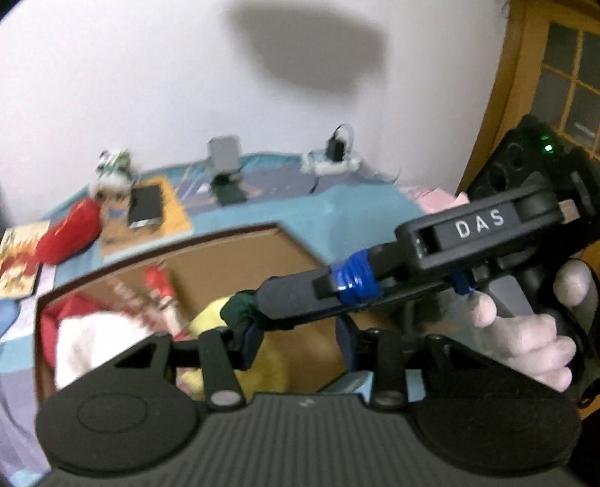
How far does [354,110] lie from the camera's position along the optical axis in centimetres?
79.1

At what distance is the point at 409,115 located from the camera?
923mm

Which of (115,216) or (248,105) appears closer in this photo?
(115,216)

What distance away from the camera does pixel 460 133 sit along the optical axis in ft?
3.858

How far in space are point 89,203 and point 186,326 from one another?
0.403 m

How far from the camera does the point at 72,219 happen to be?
0.366m

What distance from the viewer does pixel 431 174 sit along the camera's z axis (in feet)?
4.078

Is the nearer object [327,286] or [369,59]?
[327,286]

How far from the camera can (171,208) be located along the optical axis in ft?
1.660

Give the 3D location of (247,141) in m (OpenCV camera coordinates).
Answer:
(-0.163, -0.283, 0.680)

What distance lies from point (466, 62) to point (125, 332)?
144.0 cm

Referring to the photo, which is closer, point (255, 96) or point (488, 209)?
point (488, 209)

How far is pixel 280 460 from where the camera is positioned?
4.0cm

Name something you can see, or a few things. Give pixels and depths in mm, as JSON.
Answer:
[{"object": "power strip", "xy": [328, 164], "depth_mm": 742}, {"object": "blue bedspread", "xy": [338, 214], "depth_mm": 583}, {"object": "red plush", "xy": [71, 236], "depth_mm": 358}, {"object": "white plush", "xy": [94, 348], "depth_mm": 181}, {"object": "small panda toy", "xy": [113, 169], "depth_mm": 467}, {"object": "dark tablet", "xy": [146, 210], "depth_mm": 478}]

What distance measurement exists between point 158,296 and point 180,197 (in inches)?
15.27

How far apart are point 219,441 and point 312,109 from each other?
0.800 metres

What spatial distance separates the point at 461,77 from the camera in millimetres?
939

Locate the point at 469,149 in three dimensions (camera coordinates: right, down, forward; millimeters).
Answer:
(896, -566, 1313)
